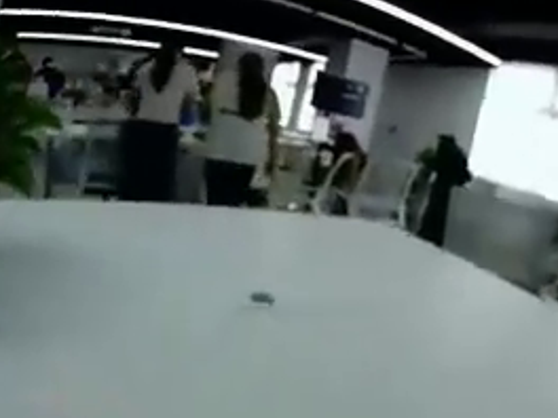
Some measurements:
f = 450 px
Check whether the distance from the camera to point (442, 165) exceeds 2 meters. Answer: Yes
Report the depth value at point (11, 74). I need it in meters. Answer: 0.479 meters
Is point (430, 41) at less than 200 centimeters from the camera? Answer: No
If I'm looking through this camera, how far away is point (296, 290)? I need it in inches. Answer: 27.5 inches
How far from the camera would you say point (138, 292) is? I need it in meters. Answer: 0.582 meters
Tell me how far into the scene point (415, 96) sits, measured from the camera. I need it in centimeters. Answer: 654.6 centimeters
